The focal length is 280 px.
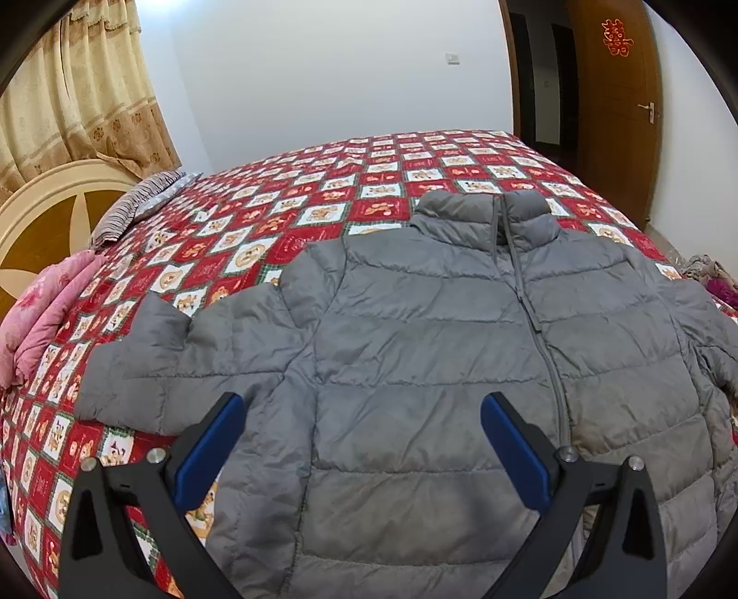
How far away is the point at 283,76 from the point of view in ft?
4.80

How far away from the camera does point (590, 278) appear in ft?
0.76

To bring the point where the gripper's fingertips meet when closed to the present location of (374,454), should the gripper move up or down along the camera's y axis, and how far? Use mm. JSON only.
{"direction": "down", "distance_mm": 54}

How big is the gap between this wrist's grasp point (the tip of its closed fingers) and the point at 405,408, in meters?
0.07

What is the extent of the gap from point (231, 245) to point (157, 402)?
13.86 inches

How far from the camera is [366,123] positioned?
5.632 feet

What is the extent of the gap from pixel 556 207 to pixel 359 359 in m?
0.44

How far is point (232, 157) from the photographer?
6.339 ft

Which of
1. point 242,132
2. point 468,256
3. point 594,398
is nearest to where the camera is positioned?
point 594,398

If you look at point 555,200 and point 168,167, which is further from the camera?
point 168,167

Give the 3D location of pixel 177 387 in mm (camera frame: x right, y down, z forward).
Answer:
(-150, 60, 192)

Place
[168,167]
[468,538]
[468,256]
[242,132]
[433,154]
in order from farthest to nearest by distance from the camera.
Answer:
[242,132]
[168,167]
[433,154]
[468,256]
[468,538]

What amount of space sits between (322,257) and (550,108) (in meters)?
4.21

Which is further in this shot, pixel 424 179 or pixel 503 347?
pixel 424 179

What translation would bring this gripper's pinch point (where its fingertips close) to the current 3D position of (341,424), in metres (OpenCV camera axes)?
(-0.013, 0.041, 0.053)

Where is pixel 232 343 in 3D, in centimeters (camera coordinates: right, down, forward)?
(-11.6, 2.6, 23.8)

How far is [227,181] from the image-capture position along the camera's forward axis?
95.2 centimetres

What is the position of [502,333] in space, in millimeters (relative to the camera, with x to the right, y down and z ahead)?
(118, 16, 214)

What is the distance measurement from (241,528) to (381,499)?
8.9cm

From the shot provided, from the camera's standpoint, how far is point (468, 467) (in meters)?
0.14

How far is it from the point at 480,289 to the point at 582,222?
0.931ft

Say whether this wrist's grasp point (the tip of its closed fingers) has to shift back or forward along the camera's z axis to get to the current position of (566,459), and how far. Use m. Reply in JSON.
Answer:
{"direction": "back", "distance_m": 0.072}

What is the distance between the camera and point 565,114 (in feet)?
7.34

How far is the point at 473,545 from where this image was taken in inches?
4.18

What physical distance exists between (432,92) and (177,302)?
2.07 meters

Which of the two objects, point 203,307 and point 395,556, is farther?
point 203,307

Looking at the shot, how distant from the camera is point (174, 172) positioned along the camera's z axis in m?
1.15
